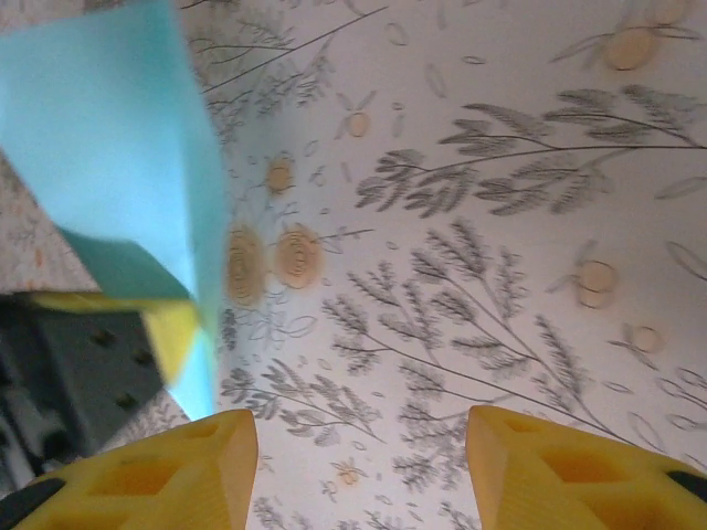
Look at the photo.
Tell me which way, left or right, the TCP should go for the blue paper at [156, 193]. Pretty sure it's left.
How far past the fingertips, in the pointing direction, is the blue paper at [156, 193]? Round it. Approx. 10 cm.
